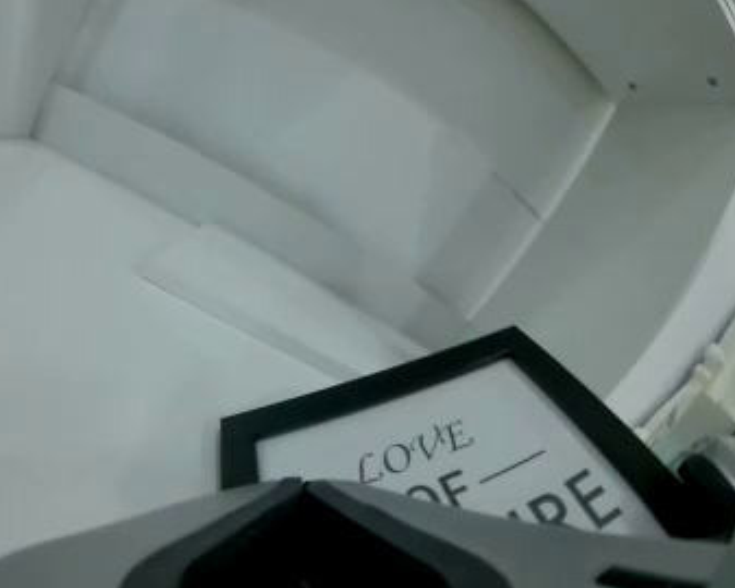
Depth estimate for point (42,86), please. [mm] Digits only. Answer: 258
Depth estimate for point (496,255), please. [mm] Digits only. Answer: 507
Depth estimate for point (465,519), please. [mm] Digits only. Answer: 77
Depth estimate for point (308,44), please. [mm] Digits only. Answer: 368
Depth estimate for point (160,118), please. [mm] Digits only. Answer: 348
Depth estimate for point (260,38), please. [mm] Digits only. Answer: 352
